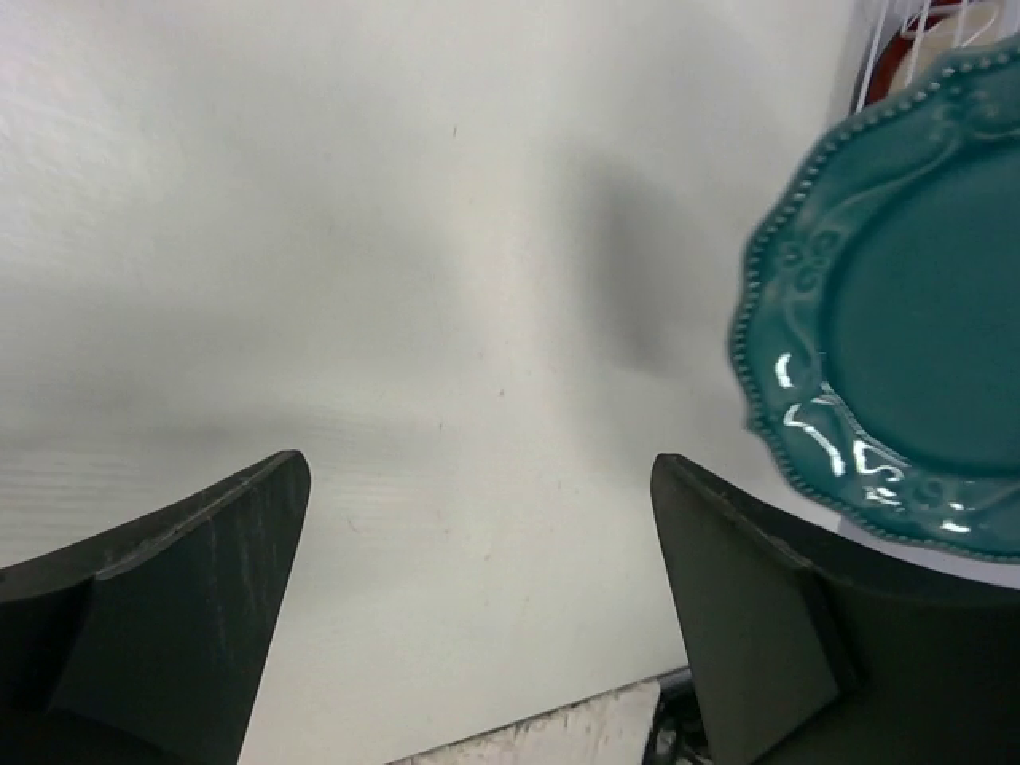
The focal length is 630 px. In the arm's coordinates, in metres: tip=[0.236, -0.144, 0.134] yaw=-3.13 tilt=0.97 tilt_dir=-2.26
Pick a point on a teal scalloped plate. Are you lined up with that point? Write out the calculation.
Teal scalloped plate: at (877, 333)
Going straight down, the gripper lands at: (274, 390)
Gap right in the image ≈ 0.179 m
Gap up in the image ≈ 0.022 m
Image right, in the arm's axes = (cos(yaw), sin(yaw)) = (cos(-3.13), sin(-3.13)) = (-1.000, -0.012)
Image up, in the arm's axes = (-sin(yaw), cos(yaw)) = (0.012, -1.000)
Move = gap right * image right + gap up * image up = 0.179 * (-1.000, -0.012) + 0.022 * (0.012, -1.000) = (-0.179, -0.024) m
Target = tip + move = (0.236, -0.144) + (-0.179, -0.024) = (0.057, -0.168) m
Length of the move = sqrt((-0.179)^2 + (-0.024)^2) = 0.181 m
Lined up (within 0.02 m)? 0.181 >= 0.02, so no
